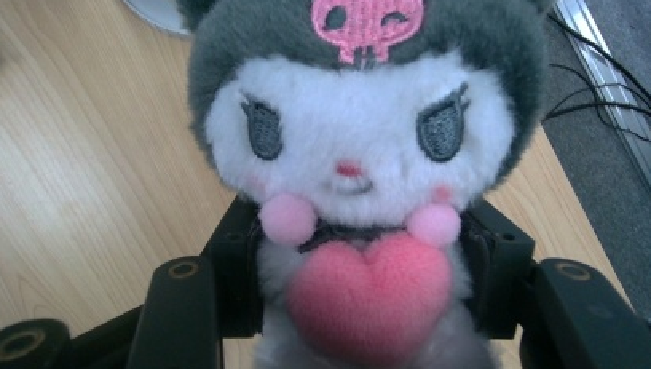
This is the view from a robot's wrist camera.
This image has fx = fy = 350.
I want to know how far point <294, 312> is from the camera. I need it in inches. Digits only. 2.8
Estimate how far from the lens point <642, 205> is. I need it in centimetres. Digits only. 107.3
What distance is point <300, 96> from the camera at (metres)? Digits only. 0.062
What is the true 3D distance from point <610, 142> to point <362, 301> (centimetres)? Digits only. 132.2
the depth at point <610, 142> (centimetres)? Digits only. 105.6
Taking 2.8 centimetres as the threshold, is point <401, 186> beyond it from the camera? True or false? true
